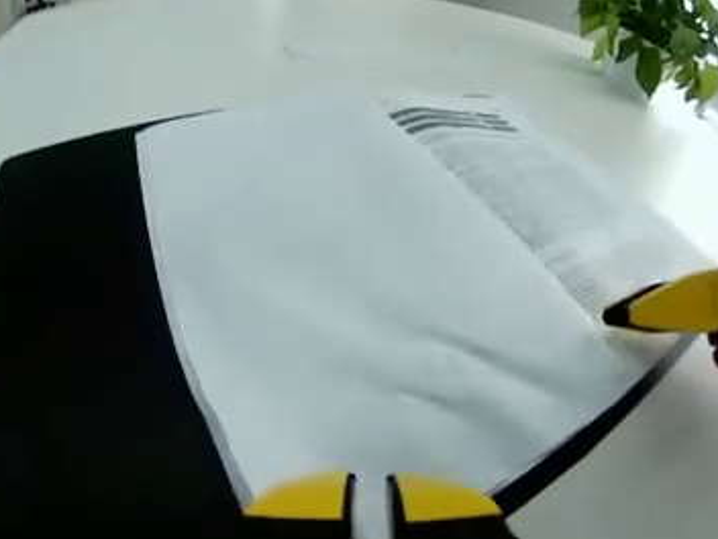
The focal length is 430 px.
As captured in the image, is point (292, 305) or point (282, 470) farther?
point (292, 305)

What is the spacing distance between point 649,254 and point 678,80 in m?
0.781

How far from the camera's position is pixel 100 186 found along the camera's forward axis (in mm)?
225

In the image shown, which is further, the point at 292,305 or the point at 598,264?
the point at 598,264

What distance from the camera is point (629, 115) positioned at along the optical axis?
1.878ft

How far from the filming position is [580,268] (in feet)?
0.749

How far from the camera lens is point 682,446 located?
160mm

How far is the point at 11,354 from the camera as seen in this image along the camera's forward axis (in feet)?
0.456

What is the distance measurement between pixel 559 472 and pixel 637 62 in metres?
0.829

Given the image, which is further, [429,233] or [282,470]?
[429,233]

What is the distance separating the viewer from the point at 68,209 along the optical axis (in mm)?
207

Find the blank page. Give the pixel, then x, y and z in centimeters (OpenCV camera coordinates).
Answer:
(347,278), at (-0.5, 0.4, 19.9)

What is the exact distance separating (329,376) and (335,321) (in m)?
0.027

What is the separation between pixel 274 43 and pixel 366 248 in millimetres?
370

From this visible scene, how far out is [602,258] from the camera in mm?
241

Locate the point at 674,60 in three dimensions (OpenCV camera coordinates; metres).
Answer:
(0.606, -0.410, 0.592)

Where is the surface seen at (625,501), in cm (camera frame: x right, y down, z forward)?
(11.4, 9.9, 13.9)

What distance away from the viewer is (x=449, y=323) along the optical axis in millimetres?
188

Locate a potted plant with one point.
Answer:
[655,13]
